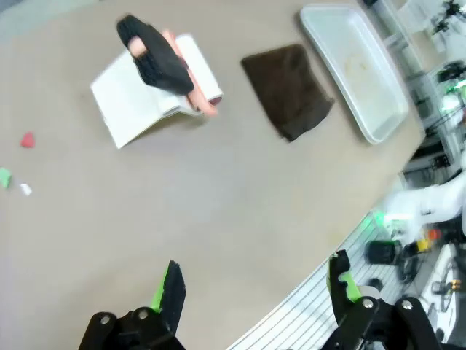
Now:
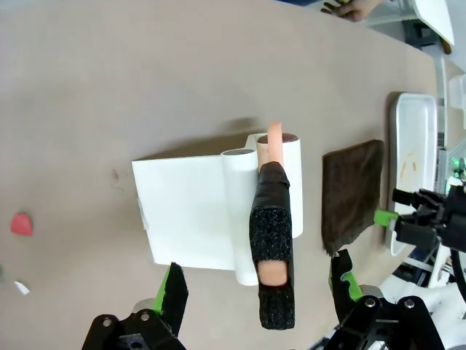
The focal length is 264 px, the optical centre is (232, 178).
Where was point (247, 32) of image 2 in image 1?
[146, 7]
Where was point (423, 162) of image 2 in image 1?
[374, 64]
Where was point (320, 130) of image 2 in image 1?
[227, 45]
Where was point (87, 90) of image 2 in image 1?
[59, 59]
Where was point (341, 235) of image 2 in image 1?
[292, 119]
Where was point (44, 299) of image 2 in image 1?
[42, 195]
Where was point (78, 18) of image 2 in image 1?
[48, 30]
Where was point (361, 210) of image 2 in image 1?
[305, 97]
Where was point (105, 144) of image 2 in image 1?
[73, 82]
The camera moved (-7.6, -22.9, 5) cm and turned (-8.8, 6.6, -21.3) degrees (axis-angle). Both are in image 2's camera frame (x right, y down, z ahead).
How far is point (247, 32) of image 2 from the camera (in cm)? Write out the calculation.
In image 1: (146, 7)
Lens distortion: too large to triangulate
Depth ~ 25.6 cm
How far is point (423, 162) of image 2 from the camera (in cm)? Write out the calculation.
In image 1: (374, 64)
Lens distortion: too large to triangulate
Depth ~ 60.5 cm
